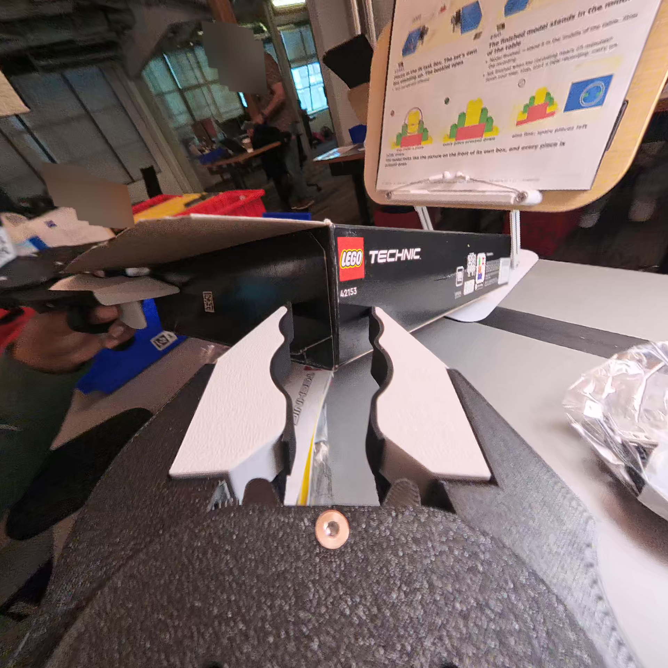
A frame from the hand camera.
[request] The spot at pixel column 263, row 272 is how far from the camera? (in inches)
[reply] 6.6 in.
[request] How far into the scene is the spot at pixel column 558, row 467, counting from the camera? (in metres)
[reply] 0.252 m.
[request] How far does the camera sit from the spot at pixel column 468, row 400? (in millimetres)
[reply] 81 mm.
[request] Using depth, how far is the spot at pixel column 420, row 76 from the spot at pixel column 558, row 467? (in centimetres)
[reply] 49.3 cm.
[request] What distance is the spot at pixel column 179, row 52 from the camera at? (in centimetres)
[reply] 497.8 cm.
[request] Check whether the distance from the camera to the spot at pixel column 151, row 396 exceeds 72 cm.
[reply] Nope.
